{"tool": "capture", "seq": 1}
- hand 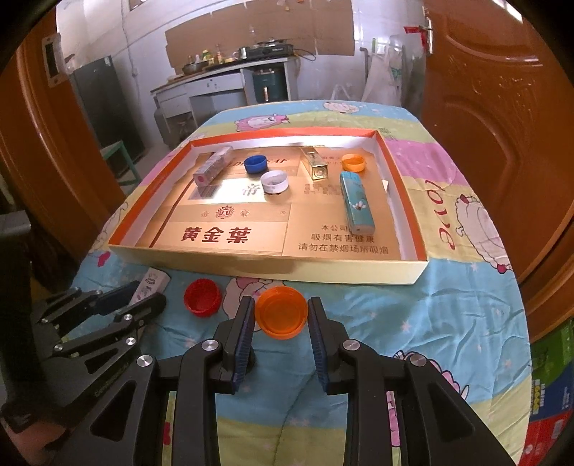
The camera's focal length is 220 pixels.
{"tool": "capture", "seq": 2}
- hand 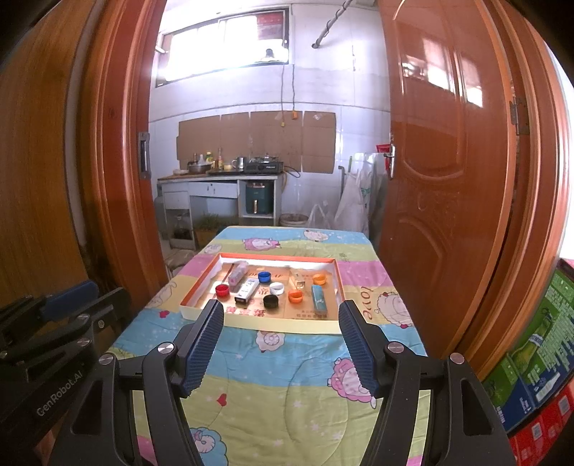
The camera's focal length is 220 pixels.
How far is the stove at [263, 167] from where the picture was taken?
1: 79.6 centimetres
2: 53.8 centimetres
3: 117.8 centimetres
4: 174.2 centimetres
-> 4
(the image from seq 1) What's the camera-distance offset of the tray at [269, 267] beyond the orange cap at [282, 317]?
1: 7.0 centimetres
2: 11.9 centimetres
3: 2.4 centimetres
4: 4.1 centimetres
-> 4
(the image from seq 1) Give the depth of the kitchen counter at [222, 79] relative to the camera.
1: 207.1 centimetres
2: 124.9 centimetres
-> 2
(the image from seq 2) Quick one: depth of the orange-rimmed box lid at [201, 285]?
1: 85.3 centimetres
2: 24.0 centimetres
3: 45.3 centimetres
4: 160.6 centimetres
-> 3
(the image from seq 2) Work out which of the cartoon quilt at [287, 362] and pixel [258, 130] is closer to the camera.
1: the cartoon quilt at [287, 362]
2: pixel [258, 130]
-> 1
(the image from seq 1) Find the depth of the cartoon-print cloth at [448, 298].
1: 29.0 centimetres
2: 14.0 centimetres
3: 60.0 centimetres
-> 2
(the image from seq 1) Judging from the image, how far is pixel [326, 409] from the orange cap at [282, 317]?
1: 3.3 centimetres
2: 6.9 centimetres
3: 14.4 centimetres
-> 2
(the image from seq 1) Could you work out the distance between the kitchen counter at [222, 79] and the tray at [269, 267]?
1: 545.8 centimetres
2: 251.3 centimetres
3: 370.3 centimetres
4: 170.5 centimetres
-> 4
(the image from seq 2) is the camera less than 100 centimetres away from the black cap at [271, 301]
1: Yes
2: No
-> 1
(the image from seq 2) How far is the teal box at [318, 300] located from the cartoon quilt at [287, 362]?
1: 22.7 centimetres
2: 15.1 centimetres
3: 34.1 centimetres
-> 2
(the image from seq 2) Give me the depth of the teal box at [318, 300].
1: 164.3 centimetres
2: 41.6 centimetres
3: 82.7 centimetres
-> 2
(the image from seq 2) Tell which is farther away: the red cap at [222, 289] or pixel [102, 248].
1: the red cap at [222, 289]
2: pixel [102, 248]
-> 1
